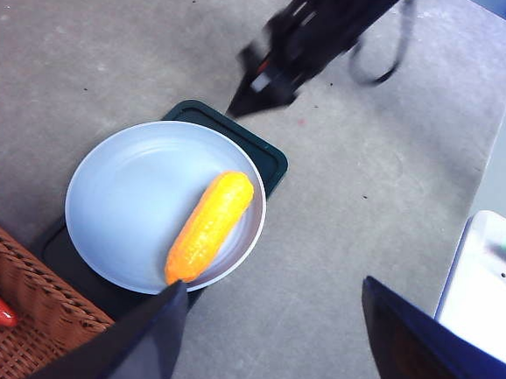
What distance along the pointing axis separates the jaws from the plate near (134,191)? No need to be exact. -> ~32 cm
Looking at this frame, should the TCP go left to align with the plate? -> Yep
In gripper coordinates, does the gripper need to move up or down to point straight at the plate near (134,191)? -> Down
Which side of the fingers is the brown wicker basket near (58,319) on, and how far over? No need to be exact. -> Left 19 cm
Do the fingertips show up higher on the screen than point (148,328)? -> Yep
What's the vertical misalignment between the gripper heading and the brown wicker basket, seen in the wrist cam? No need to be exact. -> Down 15 cm
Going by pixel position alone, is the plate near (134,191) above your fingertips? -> Yep
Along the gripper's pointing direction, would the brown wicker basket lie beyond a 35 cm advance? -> Nope
